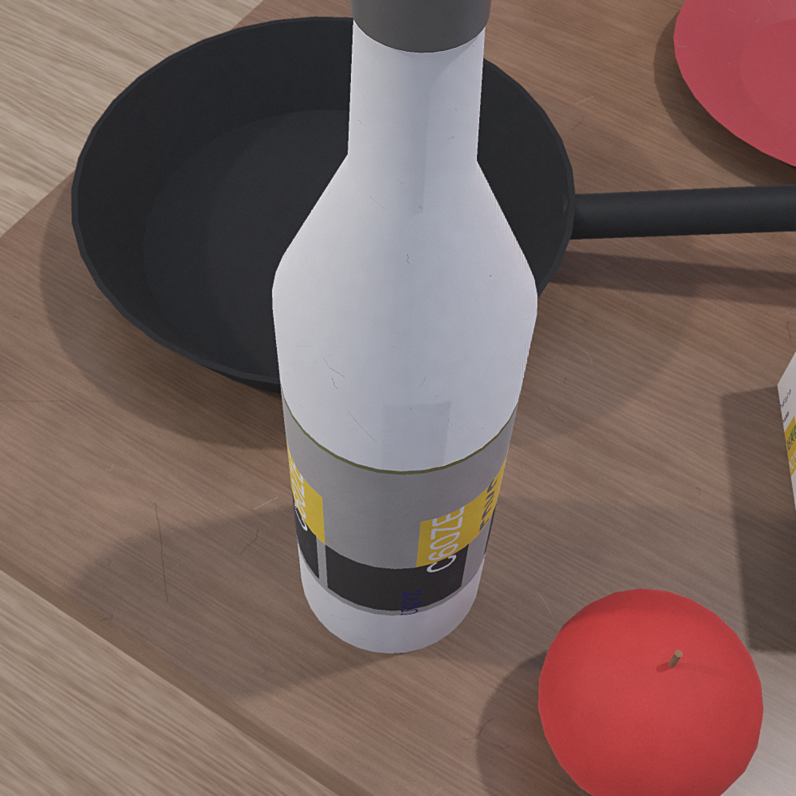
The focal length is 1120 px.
How far off is the point at (773, 30) from whoever took this picture? Round it. Tell me briefly.

Roughly 0.67 m.

Of the point at (532, 716) and the point at (457, 455), which lies nearer to the camera? Tell me briefly.

Closer: the point at (457, 455)

how far apart the point at (773, 30) and the point at (322, 183)
Round it. Tell me briefly.

I'd say 0.29 m.

please estimate depth for the point at (249, 139)
Round it. Tell me briefly.

It's roughly 0.61 m from the lens.

Does the camera see the point at (356, 147) at a greater distance than the point at (387, 593)?

No.

